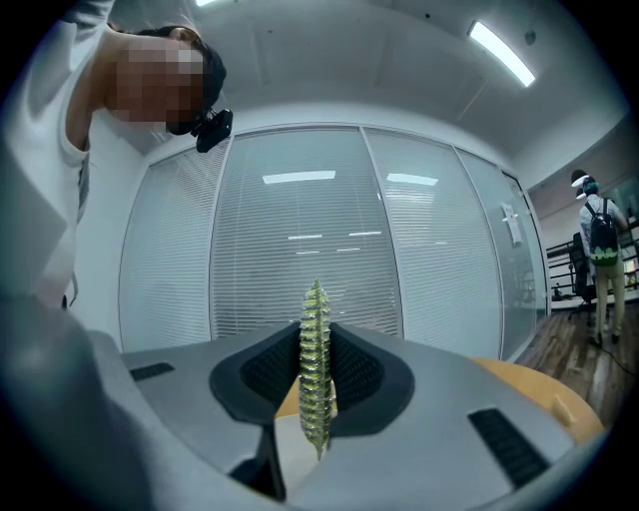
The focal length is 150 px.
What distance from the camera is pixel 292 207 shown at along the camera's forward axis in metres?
0.868

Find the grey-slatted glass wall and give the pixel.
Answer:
(299, 239)

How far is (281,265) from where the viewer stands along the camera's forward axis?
79.3 centimetres

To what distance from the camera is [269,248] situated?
0.812 meters

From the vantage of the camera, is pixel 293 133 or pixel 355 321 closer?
pixel 355 321

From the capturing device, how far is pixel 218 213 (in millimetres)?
849

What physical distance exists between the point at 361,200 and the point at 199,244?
1.054 metres

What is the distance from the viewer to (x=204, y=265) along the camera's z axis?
77.0cm

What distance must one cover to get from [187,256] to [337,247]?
3.088 feet

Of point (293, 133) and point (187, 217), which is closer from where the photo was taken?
point (187, 217)

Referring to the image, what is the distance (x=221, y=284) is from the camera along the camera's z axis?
0.760 meters

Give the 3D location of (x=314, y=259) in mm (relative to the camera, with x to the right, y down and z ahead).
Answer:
(-26, 54, 805)

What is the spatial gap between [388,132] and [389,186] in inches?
25.79

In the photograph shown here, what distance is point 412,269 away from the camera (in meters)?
0.797

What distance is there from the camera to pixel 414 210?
89.2 centimetres

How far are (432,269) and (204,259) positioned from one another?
1397 millimetres

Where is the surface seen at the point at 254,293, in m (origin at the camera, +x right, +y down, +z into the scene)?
(-0.348, 0.237, 0.759)
